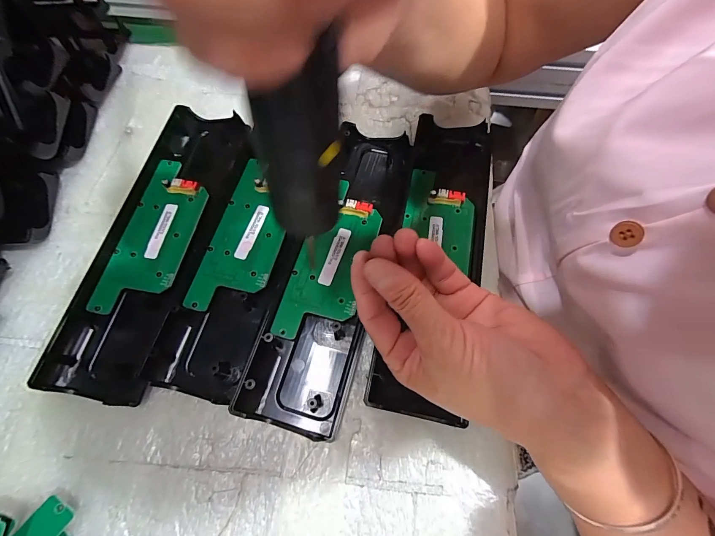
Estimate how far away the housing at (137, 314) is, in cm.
26.2
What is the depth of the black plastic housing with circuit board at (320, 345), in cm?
25.5
